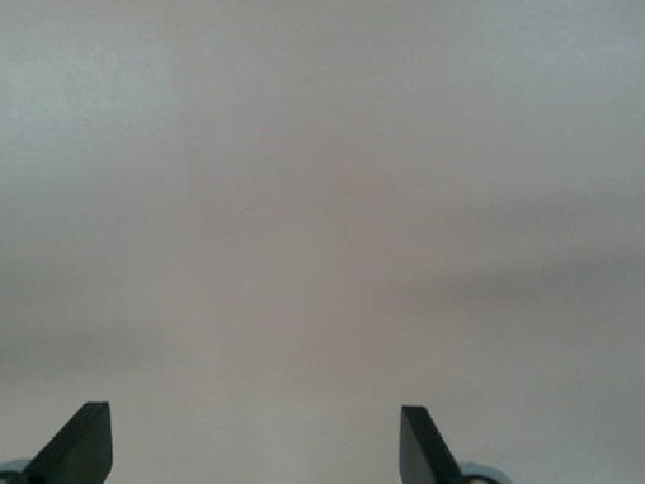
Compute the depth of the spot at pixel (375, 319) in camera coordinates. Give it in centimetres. 58.4 centimetres
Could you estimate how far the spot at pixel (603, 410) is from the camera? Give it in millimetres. 618 millimetres
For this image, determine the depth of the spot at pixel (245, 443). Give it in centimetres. 61.9 centimetres
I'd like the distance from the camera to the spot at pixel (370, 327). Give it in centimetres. 58.6 centimetres
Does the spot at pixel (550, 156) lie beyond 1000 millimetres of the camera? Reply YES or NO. NO
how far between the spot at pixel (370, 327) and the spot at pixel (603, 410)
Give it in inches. 12.1 inches
